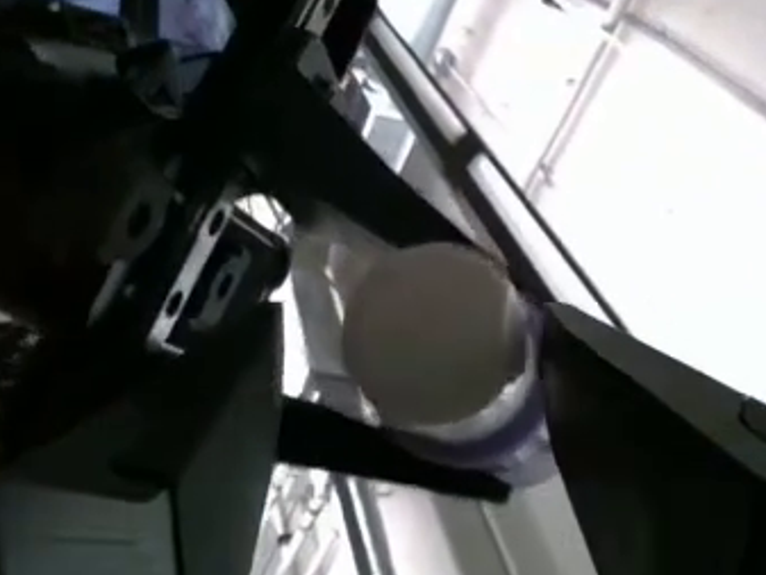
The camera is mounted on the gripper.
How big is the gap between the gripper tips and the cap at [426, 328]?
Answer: 0.3cm
